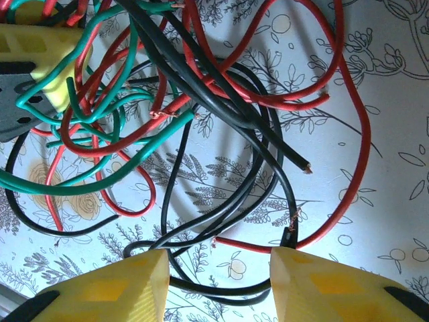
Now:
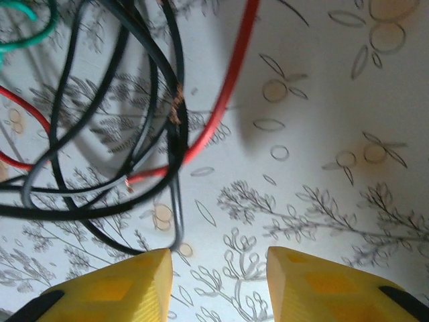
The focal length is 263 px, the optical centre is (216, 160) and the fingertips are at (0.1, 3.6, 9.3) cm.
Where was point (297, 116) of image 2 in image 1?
[363, 216]
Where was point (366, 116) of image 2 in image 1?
[417, 227]
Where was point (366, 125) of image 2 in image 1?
[417, 234]
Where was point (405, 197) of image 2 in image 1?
out of view
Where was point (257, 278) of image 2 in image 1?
out of view
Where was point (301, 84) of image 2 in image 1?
[370, 195]
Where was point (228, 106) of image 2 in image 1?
[310, 200]
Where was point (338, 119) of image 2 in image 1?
[395, 225]
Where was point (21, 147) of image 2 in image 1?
[116, 192]
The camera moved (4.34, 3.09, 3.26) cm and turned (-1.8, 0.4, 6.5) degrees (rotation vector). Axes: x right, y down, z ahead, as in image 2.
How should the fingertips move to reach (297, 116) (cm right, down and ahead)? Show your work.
Same point in image 1: (363, 216)
Lens distortion: small
With the camera's turn undone = (363, 216) rotated by (1.8, -0.4, -6.5) degrees = (365, 191)
Shift in y = 191 − 116 = 75 px
Pixels from centre = 191 − 160 = 31 px
Depth = (focal length × move down − pixels from centre × move ahead) ÷ shift = (263 × 3.09 − 31 × 3.26) ÷ 75 = (812.67 − 101.06) ÷ 75 = 711.61 ÷ 75 = 9.5 cm
Right of the camera = (x − centre x) × depth ÷ focal length = (297 − 216) × 9.5 ÷ 263 = 2.9 cm
Down from the camera = (y − centre y) × depth ÷ focal length = (116 − 160) × 9.5 ÷ 263 = -1.6 cm
From the fingertips = (right, down, depth) − fingertips = (2.9, -1.6, 9.5) − (0.1, 3.6, 9.3) = (2.8, -5.2, 0.2) cm
Would closing now pinch that exact spot? no
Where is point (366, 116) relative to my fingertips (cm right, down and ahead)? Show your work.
Same point in image 1: (417, 227)
Lens distortion: small
With the camera's turn undone = (417, 227) rotated by (1.8, -0.4, -6.5) degrees = (419, 195)
Shift in y = 195 − 116 = 79 px
Pixels from centre = 195 − 160 = 35 px
Depth = (focal length × move down − pixels from centre × move ahead) ÷ shift = (263 × 3.09 − 35 × 3.26) ÷ 79 = (812.67 − 114.1) ÷ 79 = 698.57 ÷ 79 = 8.8 cm
Right of the camera = (x − centre x) × depth ÷ focal length = (366 − 216) × 8.8 ÷ 263 = 5.0 cm
Down from the camera = (y − centre y) × depth ÷ focal length = (116 − 160) × 8.8 ÷ 263 = -1.5 cm
From the fingertips = (right, down, depth) − fingertips = (5.0, -1.5, 8.8) − (0.1, 3.6, 9.3) = (4.9, -5.1, -0.5) cm
Would closing now pinch that exact spot? no
